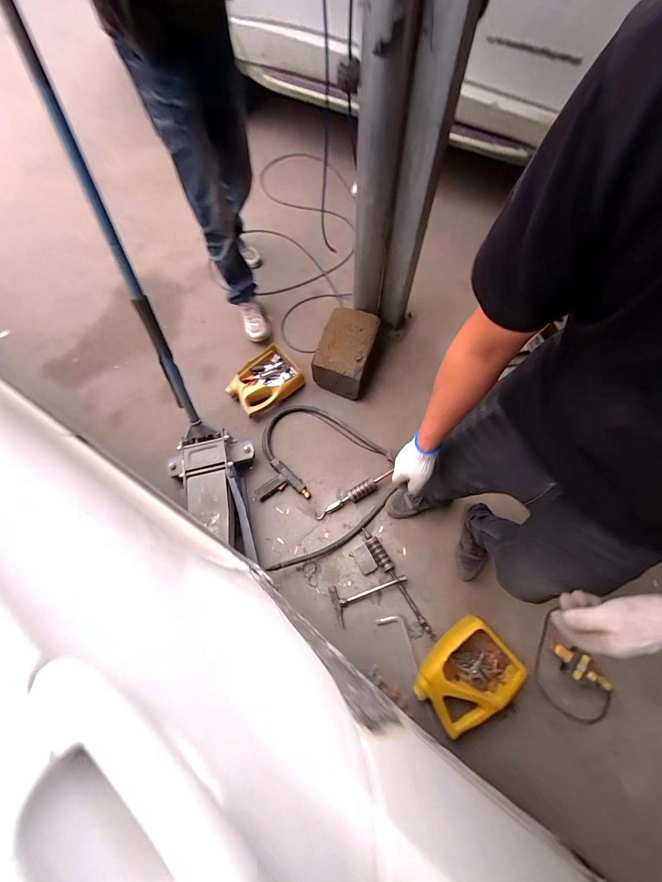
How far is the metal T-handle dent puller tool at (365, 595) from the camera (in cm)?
110.7
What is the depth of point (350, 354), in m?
1.29
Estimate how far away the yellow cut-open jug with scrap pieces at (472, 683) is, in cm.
98.7
